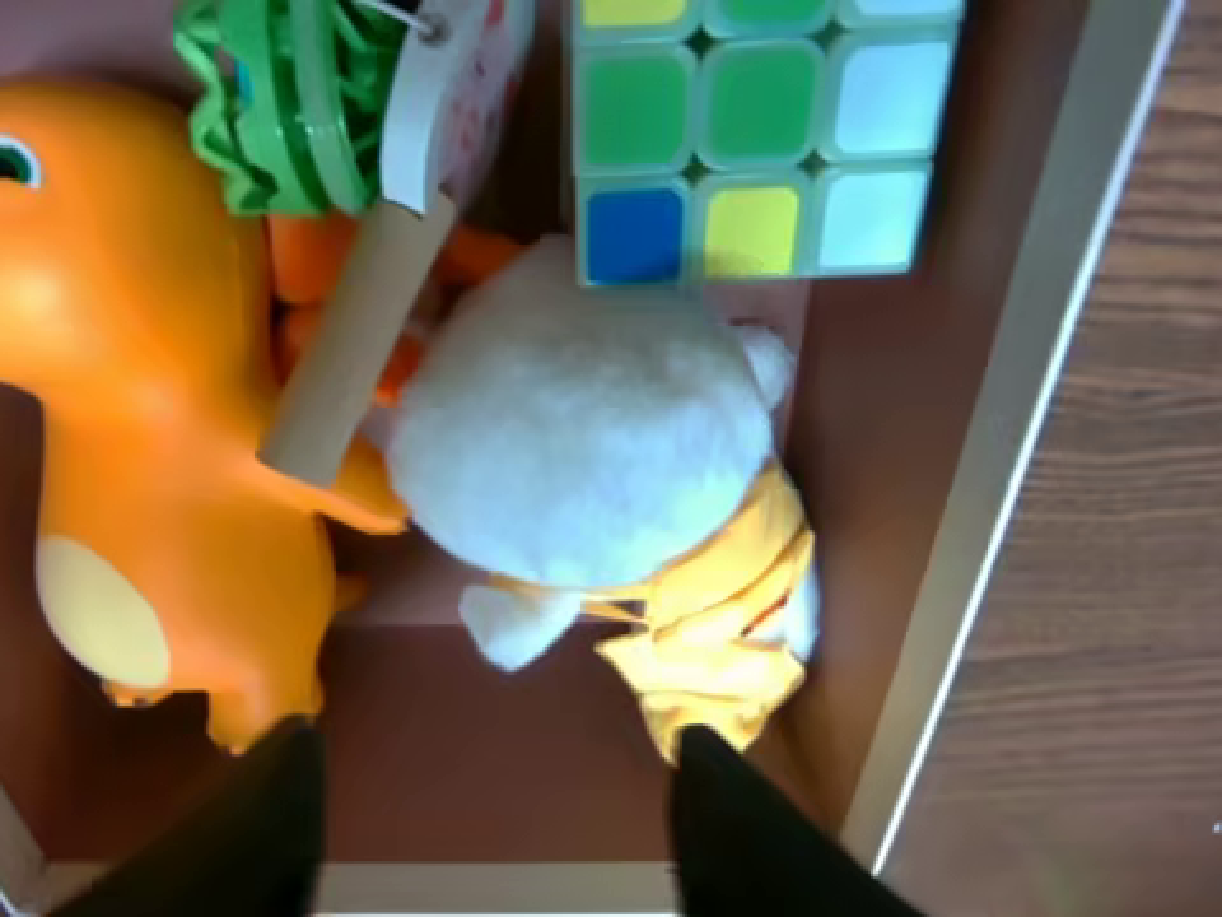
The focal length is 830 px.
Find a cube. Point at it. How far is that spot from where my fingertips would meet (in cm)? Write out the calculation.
Where the fingertips would meet: pixel (495, 753), depth ≈ 9.5 cm
Cube: pixel (632, 80), depth ≈ 12.7 cm
Ahead = object depth − fingertip depth = 12.7 − 9.5 = 3.2 cm
Right of the fingertips ≈ 2.1 cm
Down from the fingertips ≈ -9.2 cm
Straight-line distance = √(ahead² + right² + down²) = √(3.2² + 2.1² + (-9.2)²) = 10.0 cm
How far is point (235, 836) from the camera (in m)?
0.066
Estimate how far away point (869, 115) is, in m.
0.128
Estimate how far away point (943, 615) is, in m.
0.149
